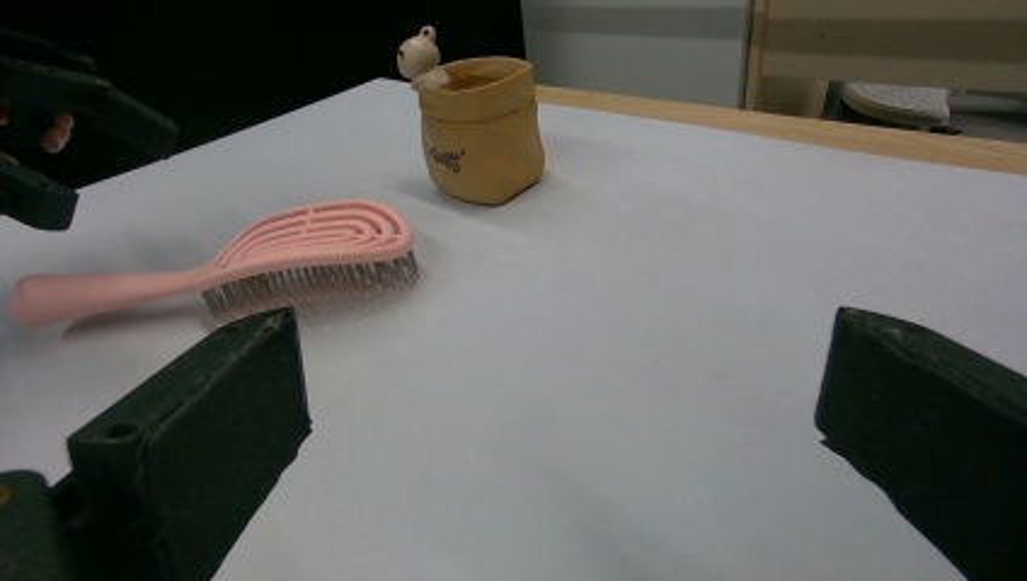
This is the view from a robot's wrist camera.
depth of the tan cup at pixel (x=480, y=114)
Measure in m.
0.310 meters
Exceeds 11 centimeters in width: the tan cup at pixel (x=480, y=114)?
No
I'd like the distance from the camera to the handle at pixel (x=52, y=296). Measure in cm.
28.2 centimeters
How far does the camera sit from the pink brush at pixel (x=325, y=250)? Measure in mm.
267 millimeters
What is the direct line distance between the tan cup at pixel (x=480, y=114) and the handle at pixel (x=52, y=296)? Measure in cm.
25.5 centimeters
